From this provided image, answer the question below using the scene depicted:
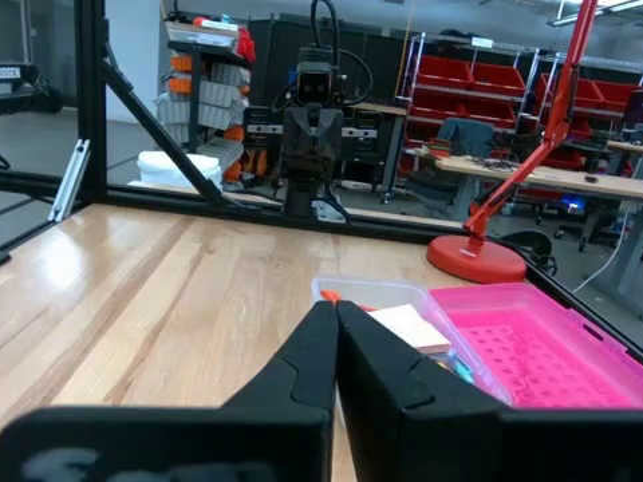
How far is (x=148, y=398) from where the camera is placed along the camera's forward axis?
31.9 cm

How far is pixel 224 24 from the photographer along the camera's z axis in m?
2.40

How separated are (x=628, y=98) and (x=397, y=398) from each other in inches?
183.22

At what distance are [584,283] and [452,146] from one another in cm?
124.6

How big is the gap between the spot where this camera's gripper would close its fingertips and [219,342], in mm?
320

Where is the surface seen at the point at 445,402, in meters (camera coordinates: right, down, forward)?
(0.017, 0.022, 0.060)

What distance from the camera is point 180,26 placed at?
2263 millimetres

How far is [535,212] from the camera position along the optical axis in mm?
4251

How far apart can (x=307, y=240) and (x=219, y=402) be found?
404 mm

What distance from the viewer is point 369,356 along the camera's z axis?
2.98 inches

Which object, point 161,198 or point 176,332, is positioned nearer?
point 176,332

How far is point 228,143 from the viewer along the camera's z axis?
9.388 feet

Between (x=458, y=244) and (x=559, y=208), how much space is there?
12.588 feet

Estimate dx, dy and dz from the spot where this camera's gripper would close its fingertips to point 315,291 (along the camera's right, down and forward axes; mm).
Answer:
(-10, 35, 362)

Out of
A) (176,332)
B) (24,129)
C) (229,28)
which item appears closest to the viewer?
(176,332)

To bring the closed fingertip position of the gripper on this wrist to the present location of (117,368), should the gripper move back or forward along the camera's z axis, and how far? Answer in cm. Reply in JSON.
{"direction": "forward", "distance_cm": 23.4}

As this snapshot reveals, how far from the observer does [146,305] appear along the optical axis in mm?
441

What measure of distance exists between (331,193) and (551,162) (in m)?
3.54

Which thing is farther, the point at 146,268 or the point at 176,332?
the point at 146,268

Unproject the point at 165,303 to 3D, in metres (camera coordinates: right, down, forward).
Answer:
(-0.167, 0.066, 0.453)

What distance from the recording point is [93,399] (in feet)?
1.01

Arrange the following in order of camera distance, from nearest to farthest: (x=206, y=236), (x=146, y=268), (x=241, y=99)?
(x=146, y=268)
(x=206, y=236)
(x=241, y=99)

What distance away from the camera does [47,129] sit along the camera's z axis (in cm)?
421.6

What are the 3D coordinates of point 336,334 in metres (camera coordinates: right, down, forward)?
(0.003, 0.018, 0.086)

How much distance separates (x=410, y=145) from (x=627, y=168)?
175.2 cm

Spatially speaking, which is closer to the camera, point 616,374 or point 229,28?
point 616,374

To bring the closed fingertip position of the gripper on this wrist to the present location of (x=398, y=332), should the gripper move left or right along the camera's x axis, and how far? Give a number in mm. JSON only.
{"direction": "right", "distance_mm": 64}
